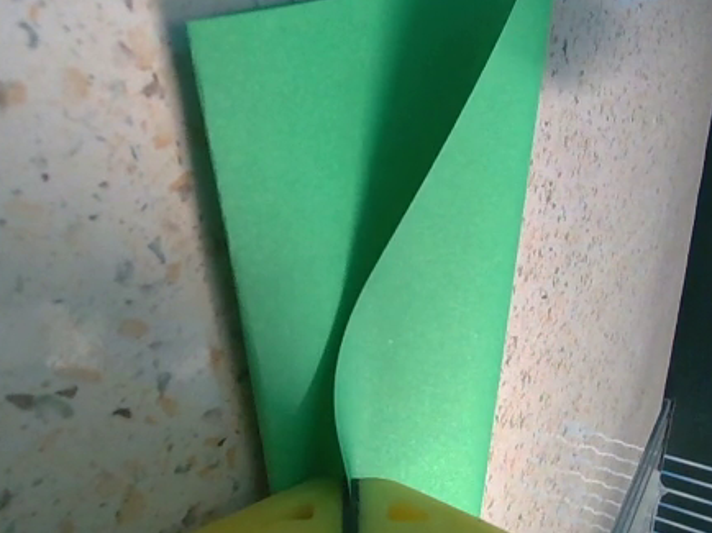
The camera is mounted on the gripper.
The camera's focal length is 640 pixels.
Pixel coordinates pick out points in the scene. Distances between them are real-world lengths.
[request] I'd like to know the distance between pixel x=583, y=497 and pixel x=522, y=123. Reply in plain English.
[reply] The estimated distance from pixel x=522, y=123 to pixel x=583, y=497 is 24 centimeters.
[request] Estimate the camera's range to pixel x=458, y=130. Reply in plain English.
[reply] Seen from the camera, pixel x=458, y=130 lies at a depth of 10 centimeters.
[request] How far away from the viewer does pixel x=522, y=123 sit? Reply in plain English.
[reply] The camera depth at pixel x=522, y=123 is 11 centimeters.
[request] What distance is pixel x=136, y=310 from the camera at? Reply in plain English.
[reply] From where the picture was taken, pixel x=136, y=310 is about 6 centimeters away.
